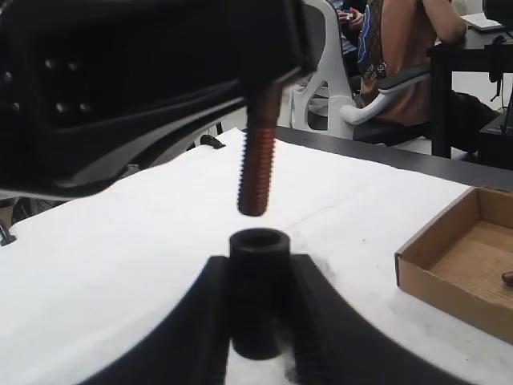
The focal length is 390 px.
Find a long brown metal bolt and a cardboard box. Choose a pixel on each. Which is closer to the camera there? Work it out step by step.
Long brown metal bolt: pixel (264, 106), depth ~ 10.4 cm
Cardboard box: pixel (451, 265), depth ~ 39.4 cm
Depths: 10.4 < 39.4
Closer to the camera: long brown metal bolt
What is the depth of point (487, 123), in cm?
165.4
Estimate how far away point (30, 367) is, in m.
0.375
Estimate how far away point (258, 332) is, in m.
0.106
